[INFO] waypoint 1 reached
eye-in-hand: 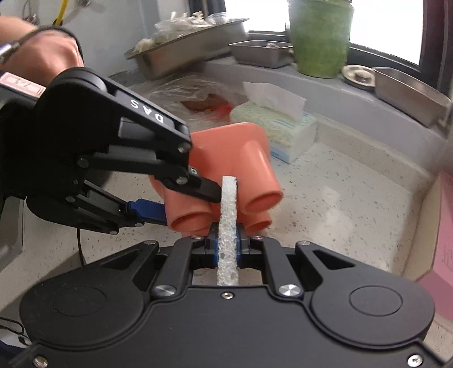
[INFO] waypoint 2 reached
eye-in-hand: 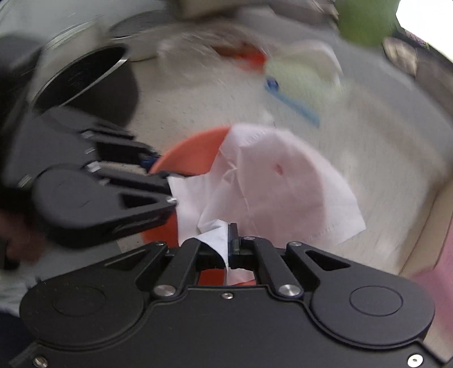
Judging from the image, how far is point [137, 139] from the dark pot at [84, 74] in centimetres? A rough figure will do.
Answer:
Approx. 23 centimeters.
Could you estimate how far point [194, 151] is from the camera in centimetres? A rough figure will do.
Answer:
Approx. 18 centimeters.
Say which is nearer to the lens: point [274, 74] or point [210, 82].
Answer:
Point [274, 74].
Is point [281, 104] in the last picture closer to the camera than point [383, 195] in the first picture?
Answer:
No.
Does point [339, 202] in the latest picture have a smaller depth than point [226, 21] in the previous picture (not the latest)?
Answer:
Yes.
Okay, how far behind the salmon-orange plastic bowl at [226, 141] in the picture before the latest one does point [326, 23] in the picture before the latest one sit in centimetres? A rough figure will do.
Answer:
Approx. 7 centimeters.
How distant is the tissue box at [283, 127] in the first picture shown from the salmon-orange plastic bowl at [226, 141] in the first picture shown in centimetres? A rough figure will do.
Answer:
Approx. 16 centimeters.
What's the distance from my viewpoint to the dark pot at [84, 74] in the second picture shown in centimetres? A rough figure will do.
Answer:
Approx. 33 centimeters.
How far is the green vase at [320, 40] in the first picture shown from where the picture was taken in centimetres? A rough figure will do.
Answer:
Approx. 27 centimeters.
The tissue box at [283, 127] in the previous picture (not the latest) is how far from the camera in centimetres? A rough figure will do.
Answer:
Approx. 31 centimeters.
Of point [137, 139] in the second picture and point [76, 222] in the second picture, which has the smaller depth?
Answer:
Point [76, 222] in the second picture.
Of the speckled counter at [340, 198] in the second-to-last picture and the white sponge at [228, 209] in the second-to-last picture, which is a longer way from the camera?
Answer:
The speckled counter.
